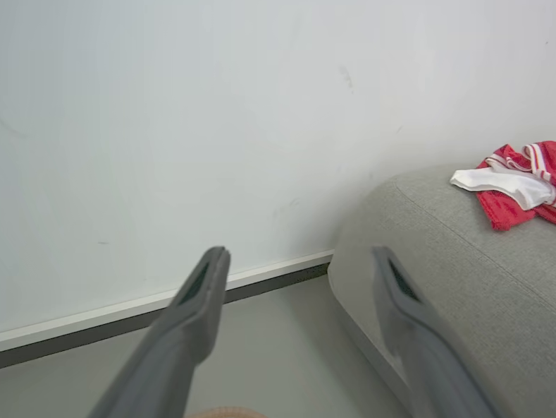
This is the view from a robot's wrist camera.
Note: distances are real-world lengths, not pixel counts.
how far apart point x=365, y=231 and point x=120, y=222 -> 35.5 cm
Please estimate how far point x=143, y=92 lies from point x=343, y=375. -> 54.0 cm
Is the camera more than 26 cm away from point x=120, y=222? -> Yes
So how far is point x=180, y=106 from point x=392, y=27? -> 33.7 cm
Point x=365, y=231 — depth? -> 52.8 cm
